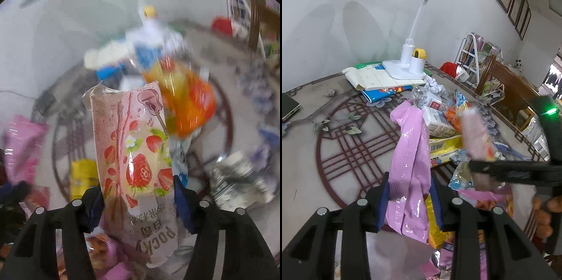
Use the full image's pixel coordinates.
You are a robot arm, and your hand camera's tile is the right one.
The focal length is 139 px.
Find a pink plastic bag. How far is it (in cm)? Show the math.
Location: (411, 146)
Opposite edges: (389, 170), (430, 172)
Apparent size = sqrt((430 - 389)**2 + (172 - 170)**2) = 41 px
Real size ~ 3.5 cm
Distance = focal length * real size / apparent size = 139 * 3.5 / 41 = 11.9 cm
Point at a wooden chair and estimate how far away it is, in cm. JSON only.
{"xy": [506, 87], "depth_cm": 49.5}
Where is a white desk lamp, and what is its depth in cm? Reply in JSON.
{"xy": [409, 65], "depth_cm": 47.1}
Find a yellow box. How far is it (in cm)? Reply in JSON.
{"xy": [445, 147], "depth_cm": 28.3}
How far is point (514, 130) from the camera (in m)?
0.463
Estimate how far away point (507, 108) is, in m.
0.525
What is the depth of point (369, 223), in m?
0.063
